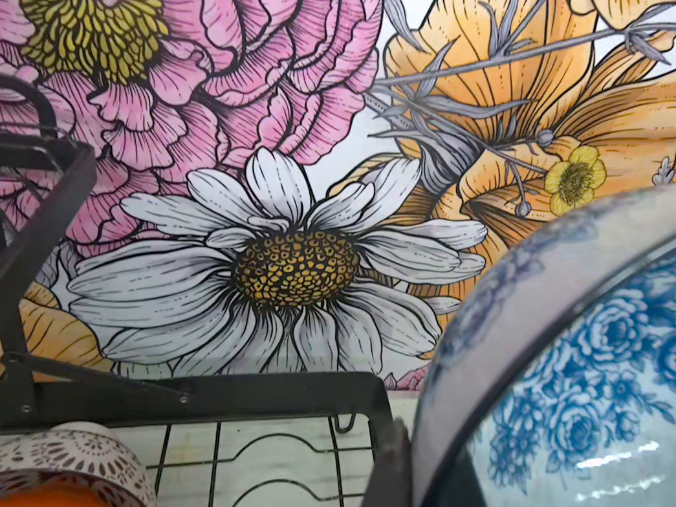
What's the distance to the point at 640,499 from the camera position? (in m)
0.118 meters.
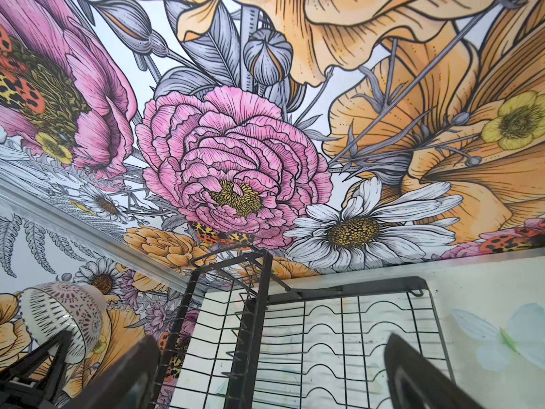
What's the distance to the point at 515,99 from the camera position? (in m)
0.233 meters.
